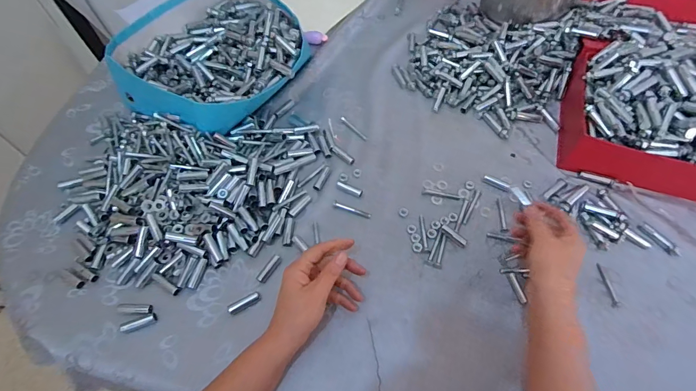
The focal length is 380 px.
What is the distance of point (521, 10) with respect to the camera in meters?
0.675

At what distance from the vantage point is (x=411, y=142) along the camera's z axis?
1.984 ft

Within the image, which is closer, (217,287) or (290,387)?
(290,387)

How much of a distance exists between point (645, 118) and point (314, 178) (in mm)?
446

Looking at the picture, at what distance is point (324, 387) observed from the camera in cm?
42.8

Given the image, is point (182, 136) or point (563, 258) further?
point (182, 136)

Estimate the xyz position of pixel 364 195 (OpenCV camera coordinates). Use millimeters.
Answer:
(23, 0, 551)

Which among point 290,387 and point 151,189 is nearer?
point 290,387

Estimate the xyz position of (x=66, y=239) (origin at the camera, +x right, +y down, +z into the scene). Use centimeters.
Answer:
(-38.0, 6.0, 51.7)

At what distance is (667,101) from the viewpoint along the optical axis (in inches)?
19.71

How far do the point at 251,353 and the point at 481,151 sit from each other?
430mm

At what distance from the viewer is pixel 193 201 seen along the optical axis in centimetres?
51.0

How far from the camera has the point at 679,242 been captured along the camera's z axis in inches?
19.97

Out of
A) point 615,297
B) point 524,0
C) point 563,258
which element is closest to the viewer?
point 563,258

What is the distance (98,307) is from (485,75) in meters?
0.662

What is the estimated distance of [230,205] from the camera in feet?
1.699

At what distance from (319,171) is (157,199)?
0.734 feet

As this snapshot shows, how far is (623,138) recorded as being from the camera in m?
0.505

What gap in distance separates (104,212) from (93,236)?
3.3 cm

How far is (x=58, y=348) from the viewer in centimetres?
45.1

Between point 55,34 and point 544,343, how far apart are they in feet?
4.910

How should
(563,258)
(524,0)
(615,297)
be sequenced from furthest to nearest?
(524,0) > (615,297) > (563,258)

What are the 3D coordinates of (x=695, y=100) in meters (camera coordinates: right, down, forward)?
(0.445, -0.122, 0.490)
